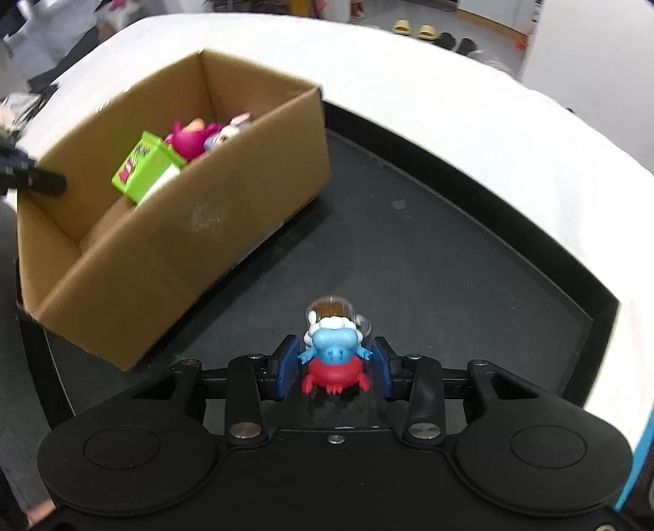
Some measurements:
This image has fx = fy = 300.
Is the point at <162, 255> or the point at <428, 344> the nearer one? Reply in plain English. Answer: The point at <162, 255> is in front.
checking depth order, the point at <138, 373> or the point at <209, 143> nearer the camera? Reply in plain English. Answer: The point at <138, 373> is closest.
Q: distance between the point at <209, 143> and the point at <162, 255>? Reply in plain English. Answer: Estimated: 12.4 centimetres.
